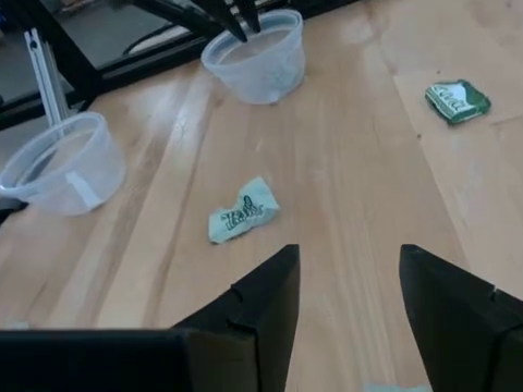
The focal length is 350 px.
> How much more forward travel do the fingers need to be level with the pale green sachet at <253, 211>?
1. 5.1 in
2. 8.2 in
1. 5.1 in
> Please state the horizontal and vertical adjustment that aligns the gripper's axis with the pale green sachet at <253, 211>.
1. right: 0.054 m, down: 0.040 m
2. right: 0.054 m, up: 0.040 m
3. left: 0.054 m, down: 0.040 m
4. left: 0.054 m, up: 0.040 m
3. left: 0.054 m, down: 0.040 m
